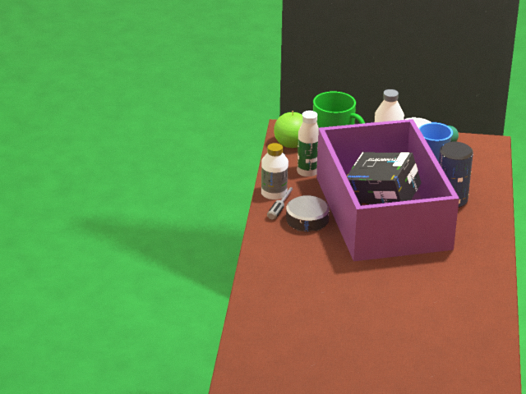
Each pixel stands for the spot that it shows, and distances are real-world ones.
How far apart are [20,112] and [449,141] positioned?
2209 mm

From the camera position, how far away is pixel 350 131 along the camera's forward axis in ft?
9.957

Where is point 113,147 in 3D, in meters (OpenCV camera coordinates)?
(-0.479, -0.159, 4.766)

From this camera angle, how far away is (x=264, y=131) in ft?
15.943

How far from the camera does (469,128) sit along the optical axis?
3636 millimetres

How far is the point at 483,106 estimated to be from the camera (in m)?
3.597

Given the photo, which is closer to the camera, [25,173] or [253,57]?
[25,173]

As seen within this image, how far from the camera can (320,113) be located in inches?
124.67

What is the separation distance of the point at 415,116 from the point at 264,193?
0.737 m

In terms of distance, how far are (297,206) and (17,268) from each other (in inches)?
58.97

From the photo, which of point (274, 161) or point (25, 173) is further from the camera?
point (25, 173)

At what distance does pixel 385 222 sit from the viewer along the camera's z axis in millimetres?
2812

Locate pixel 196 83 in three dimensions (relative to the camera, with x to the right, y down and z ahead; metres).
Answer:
(-0.230, -0.391, 5.121)

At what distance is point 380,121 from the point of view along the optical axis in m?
3.066

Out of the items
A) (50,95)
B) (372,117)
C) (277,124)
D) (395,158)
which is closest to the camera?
(395,158)

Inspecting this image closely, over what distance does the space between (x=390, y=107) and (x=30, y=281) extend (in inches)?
59.06

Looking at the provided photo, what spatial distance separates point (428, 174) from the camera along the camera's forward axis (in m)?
2.962

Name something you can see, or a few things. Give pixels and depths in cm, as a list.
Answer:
- bottle (307, 144): 305.2 cm
